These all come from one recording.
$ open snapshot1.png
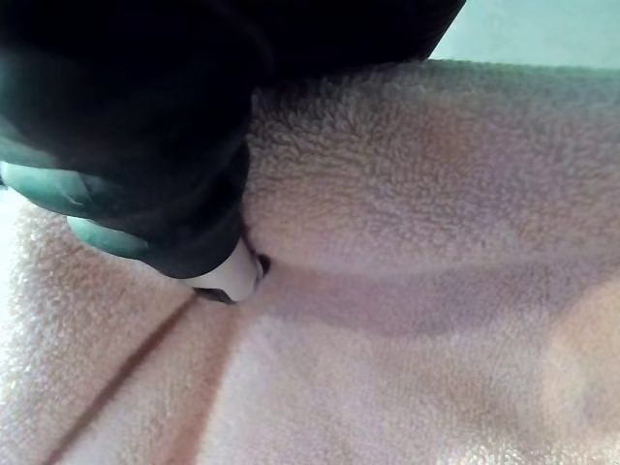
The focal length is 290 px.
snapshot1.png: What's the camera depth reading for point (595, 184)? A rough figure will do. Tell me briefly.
9 centimetres, roughly.

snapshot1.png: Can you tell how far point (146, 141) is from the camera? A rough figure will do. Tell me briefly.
Looks like 5 centimetres.

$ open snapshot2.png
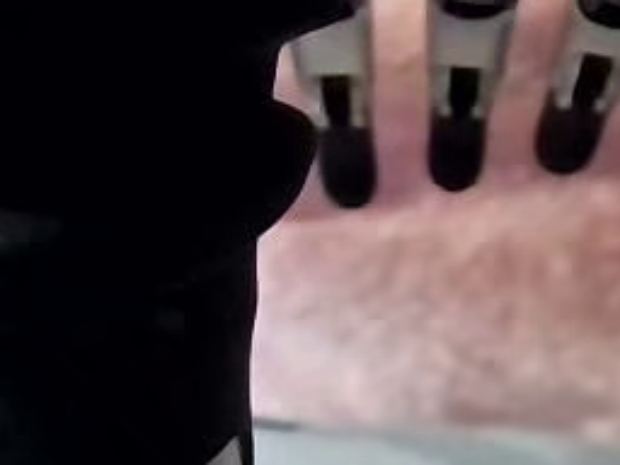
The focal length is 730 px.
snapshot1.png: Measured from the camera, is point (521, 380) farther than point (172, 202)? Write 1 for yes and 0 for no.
1

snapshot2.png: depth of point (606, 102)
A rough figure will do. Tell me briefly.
Roughly 15 centimetres.

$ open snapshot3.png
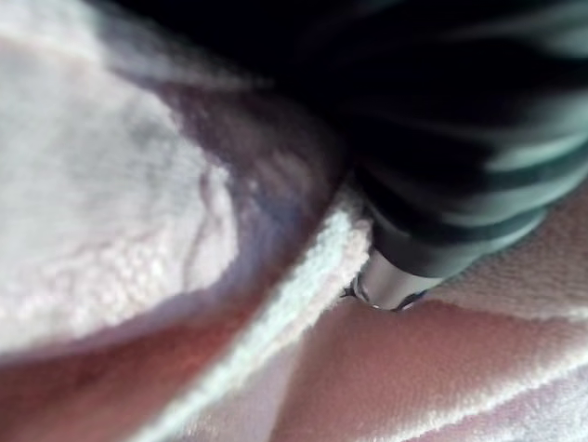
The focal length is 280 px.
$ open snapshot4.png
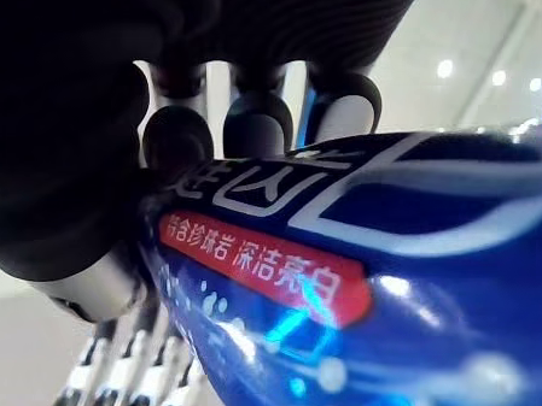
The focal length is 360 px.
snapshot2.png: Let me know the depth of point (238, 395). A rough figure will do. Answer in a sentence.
It's roughly 10 centimetres from the lens.

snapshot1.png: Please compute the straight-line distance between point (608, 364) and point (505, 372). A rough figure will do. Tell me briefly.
~4 centimetres

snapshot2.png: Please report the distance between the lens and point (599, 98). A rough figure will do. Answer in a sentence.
The depth is 15 centimetres.

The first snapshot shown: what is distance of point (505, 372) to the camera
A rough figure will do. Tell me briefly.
10 centimetres, roughly.

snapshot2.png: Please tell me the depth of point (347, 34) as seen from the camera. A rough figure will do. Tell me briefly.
Close to 16 centimetres.

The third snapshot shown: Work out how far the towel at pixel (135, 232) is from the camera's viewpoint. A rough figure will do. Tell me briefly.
Around 7 centimetres.

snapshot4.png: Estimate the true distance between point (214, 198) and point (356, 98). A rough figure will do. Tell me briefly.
5 centimetres

